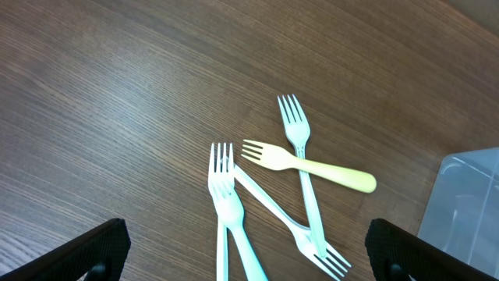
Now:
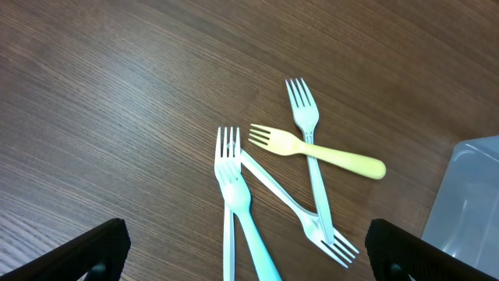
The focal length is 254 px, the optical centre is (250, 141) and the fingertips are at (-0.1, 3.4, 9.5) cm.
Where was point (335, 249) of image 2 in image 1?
[328, 263]
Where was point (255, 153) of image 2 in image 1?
[248, 168]
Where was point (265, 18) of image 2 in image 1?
[258, 37]
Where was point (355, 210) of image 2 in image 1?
[347, 223]
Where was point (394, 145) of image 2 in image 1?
[383, 159]
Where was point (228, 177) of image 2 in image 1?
[222, 192]
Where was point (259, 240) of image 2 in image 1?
[253, 255]
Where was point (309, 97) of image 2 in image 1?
[300, 113]
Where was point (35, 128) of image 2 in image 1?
[30, 145]
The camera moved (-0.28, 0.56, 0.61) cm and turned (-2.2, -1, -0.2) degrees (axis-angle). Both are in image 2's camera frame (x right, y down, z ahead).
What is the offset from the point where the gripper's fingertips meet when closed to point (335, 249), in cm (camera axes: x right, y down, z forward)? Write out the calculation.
In image 1: (328, 263)
Lens distortion: small
Corrected for the turn = (328, 263) rotated by (2.2, 1, 0.2) degrees = (331, 252)
Disparity in x = 331 - 335 = -4 px, too small to triangulate
Depth by eye ≈ 25.7 cm
Right of the camera = (x - centre x) * depth / focal length = (335 - 250) * 25.7 / 254 = 8.6 cm
Down from the camera = (y - centre y) * depth / focal length = (249 - 141) * 25.7 / 254 = 10.9 cm
Offset = (right, down, depth) - fingertips = (8.6, 10.9, 25.7) - (-0.1, 3.4, 9.5) = (8.7, 7.5, 16.2) cm
Between the fingers? no
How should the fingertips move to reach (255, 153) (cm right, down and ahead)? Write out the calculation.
In image 1: (248, 168)
Lens distortion: small
Corrected for the turn = (248, 168) rotated by (2.2, 1, 0.2) degrees = (252, 158)
Disparity in y = 158 - 153 = 5 px, too small to triangulate
Depth by eye ≈ 26.6 cm
Right of the camera = (x - centre x) * depth / focal length = (255 - 250) * 26.6 / 254 = 0.5 cm
Down from the camera = (y - centre y) * depth / focal length = (153 - 141) * 26.6 / 254 = 1.3 cm
Offset = (right, down, depth) - fingertips = (0.5, 1.3, 26.6) - (-0.1, 3.4, 9.5) = (0.6, -2.1, 17.1) cm
Between the fingers? no
